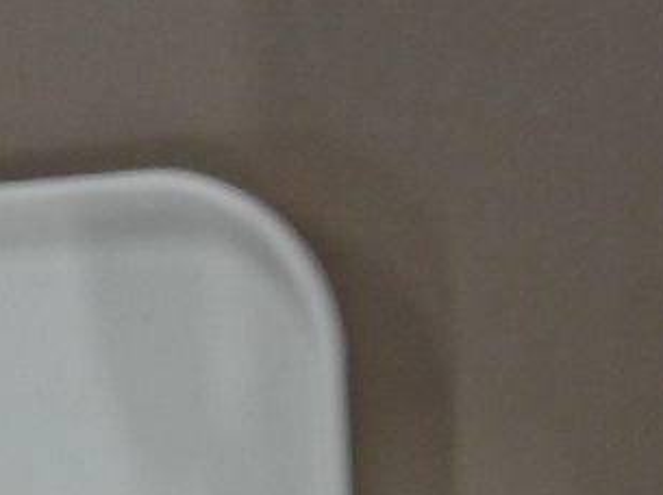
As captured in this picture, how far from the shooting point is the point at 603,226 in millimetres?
160

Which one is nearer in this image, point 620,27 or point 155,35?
point 620,27

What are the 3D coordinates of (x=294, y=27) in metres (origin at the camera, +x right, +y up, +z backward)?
(-0.006, 0.038, -0.178)

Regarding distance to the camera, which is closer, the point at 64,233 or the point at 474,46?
the point at 474,46

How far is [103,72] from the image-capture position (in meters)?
0.19

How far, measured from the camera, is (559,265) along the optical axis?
0.16m

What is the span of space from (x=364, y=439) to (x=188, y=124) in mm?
65

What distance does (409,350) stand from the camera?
0.17 meters

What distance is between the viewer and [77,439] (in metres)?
0.19

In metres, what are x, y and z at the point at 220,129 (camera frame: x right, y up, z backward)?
(-0.020, 0.021, -0.184)

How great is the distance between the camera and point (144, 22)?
0.19m

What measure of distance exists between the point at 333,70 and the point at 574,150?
0.04 metres

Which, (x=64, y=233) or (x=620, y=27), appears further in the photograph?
(x=64, y=233)

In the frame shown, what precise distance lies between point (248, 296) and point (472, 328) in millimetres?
40

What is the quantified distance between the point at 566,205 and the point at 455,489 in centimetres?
5.3

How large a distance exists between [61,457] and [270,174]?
0.07 metres

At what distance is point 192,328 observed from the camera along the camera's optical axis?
7.27 inches

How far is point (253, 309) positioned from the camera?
179mm

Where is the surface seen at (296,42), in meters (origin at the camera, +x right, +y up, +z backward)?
(-0.006, 0.035, -0.178)

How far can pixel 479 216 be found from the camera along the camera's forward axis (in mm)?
167

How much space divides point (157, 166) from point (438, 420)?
70 mm
